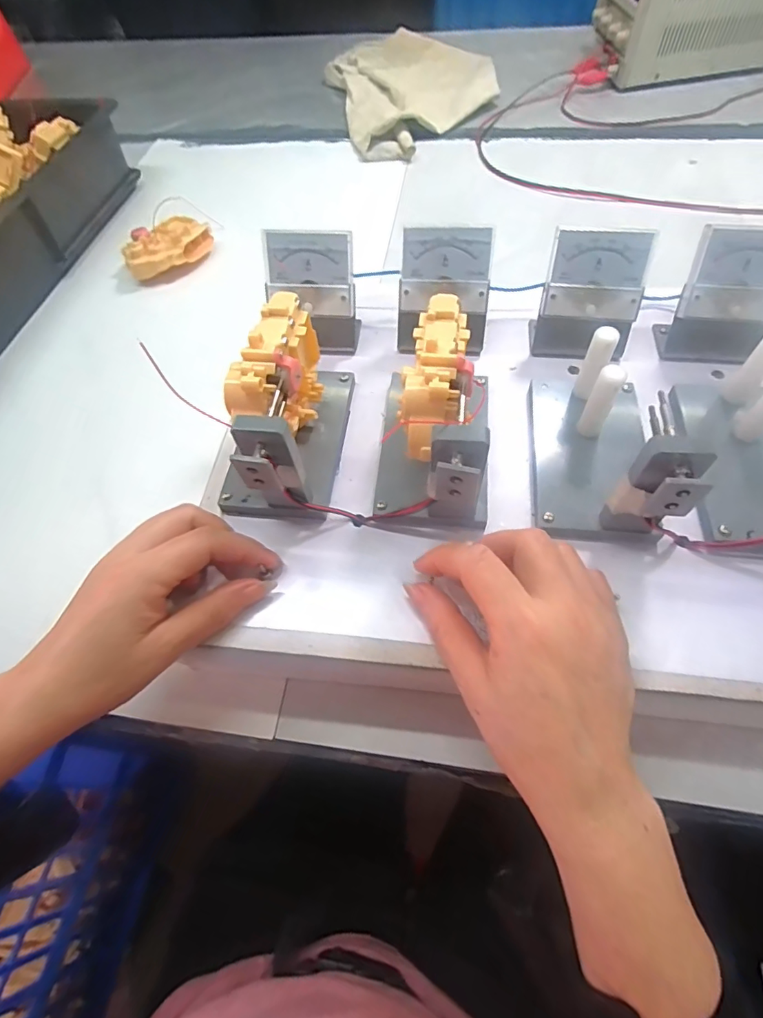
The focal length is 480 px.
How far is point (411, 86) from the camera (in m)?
0.738
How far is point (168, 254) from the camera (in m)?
0.526
